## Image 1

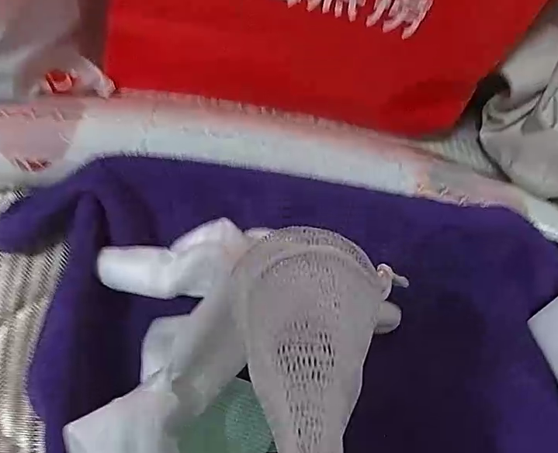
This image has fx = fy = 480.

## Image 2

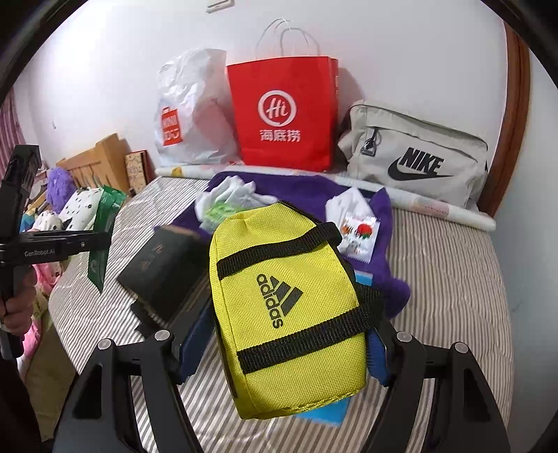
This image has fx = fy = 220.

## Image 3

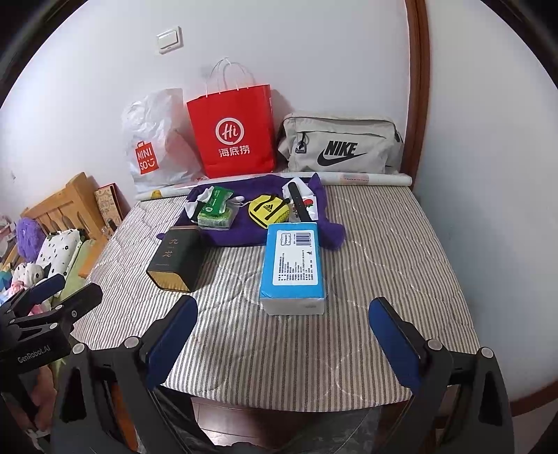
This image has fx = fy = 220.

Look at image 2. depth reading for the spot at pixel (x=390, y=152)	36 centimetres.
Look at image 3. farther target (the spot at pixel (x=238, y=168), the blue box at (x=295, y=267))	The spot at pixel (x=238, y=168).
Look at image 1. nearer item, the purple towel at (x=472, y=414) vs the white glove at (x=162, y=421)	The white glove.
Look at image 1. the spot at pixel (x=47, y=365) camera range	13 centimetres.
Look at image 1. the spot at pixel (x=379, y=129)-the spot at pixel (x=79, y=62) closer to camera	The spot at pixel (x=79, y=62).
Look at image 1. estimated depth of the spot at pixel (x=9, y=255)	19 centimetres.
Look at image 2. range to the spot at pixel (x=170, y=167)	53 centimetres.
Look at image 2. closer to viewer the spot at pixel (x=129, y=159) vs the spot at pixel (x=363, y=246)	The spot at pixel (x=363, y=246).
